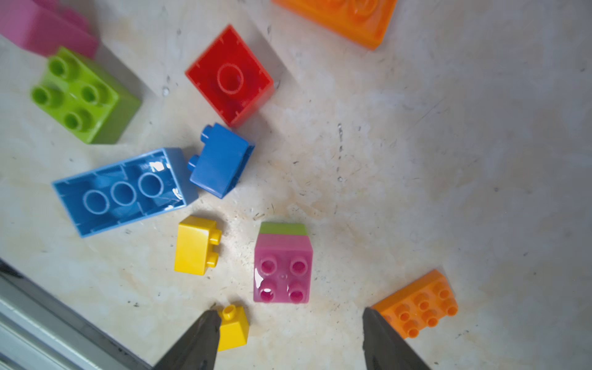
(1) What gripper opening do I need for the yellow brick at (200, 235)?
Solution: 2.1 cm
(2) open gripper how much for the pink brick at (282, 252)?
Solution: 3.0 cm
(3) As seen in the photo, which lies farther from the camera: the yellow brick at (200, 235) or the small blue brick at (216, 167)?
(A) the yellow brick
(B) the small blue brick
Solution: A
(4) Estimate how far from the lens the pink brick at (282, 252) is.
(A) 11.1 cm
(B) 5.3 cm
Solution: A
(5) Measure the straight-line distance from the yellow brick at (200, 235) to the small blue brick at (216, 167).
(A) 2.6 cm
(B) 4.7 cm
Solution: B
